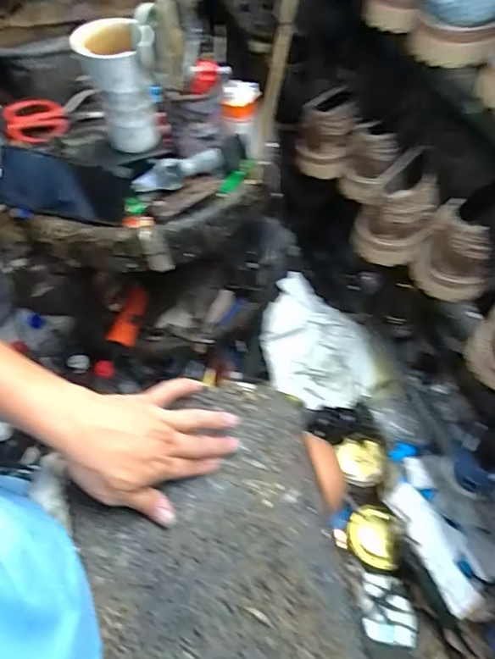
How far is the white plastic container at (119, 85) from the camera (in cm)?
62.7
